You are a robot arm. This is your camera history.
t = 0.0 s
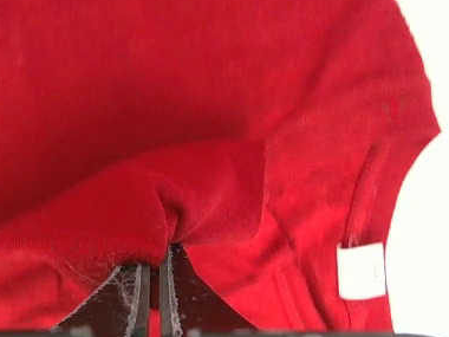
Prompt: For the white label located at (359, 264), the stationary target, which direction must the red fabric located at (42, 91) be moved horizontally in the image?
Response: right

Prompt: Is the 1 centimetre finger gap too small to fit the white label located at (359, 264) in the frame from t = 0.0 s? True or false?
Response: true

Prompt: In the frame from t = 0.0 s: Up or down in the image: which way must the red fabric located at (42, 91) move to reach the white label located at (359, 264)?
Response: down

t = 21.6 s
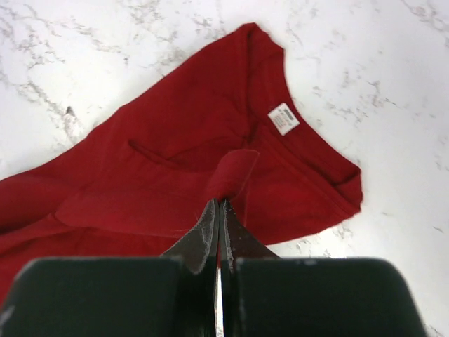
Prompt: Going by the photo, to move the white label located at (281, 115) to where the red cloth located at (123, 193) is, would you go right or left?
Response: left

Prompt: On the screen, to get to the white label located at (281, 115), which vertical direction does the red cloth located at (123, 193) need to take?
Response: up

